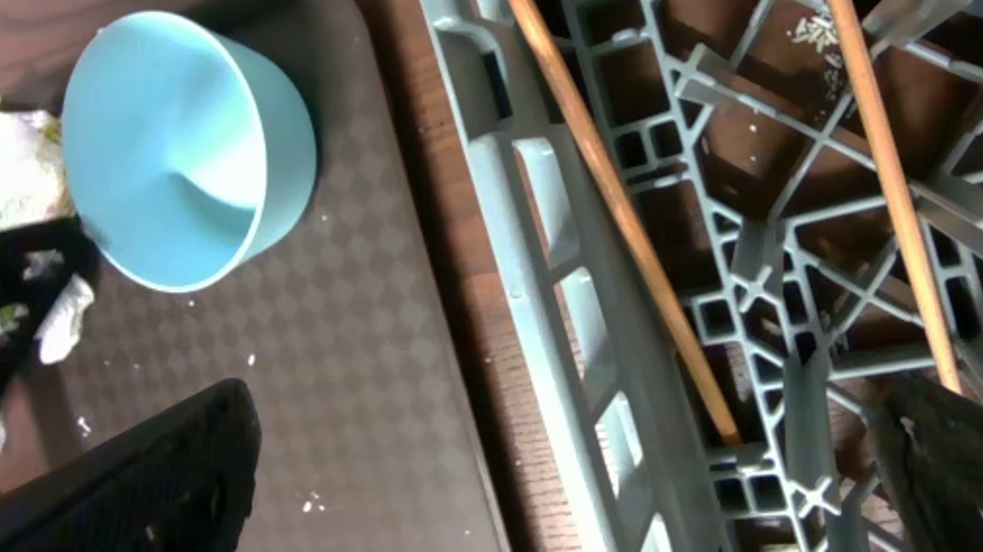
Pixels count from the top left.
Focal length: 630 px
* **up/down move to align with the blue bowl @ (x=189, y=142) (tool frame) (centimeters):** down by 3.4
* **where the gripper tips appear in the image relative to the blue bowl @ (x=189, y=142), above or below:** below
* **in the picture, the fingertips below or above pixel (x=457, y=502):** above
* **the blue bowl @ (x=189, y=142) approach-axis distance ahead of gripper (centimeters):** 22.8
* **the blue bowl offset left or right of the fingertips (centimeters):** left by 18.9
